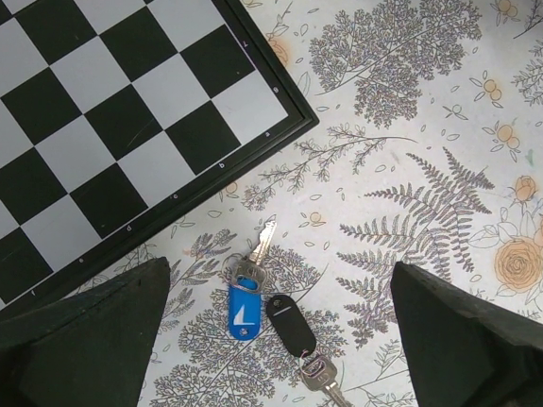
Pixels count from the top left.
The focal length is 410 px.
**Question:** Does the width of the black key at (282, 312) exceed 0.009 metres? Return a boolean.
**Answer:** True

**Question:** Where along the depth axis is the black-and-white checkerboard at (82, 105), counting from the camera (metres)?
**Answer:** 0.251 metres.

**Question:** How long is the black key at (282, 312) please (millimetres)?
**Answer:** 48 millimetres.

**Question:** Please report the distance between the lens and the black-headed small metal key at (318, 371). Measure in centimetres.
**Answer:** 28.9 centimetres.

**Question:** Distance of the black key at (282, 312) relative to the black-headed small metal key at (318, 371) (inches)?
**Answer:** 2.0 inches.

